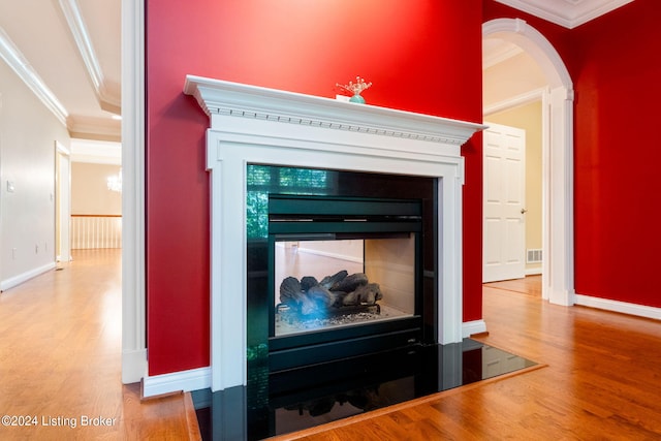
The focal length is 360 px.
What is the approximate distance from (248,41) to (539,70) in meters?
3.86

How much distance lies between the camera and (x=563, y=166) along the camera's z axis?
11.6ft

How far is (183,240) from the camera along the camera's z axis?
1.69 metres

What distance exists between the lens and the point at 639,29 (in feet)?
10.1

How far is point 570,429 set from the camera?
136 centimetres

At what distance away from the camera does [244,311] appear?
1.71 m

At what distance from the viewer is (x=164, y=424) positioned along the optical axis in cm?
140

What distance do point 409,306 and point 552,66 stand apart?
112 inches

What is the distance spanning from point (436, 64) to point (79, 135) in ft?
23.4

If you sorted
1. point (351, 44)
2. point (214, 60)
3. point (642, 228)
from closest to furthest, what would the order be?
point (214, 60)
point (351, 44)
point (642, 228)

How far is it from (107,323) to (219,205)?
1.85 meters

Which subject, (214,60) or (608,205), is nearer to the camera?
(214,60)

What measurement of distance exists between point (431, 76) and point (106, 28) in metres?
3.19

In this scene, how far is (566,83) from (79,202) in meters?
11.5

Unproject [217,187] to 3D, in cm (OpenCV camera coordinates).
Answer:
(-52, -15, 167)

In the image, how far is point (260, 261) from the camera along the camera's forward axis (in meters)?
1.77

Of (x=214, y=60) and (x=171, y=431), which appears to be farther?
(x=214, y=60)

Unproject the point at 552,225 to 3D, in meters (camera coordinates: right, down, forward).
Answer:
(2.24, 0.05, 3.64)

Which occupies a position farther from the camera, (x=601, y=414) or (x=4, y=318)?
(x=4, y=318)

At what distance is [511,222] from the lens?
4855 millimetres

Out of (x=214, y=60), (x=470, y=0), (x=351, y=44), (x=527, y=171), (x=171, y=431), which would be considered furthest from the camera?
(x=527, y=171)

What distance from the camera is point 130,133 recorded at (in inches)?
69.3

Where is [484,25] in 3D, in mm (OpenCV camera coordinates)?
(1256, -1588, 2928)
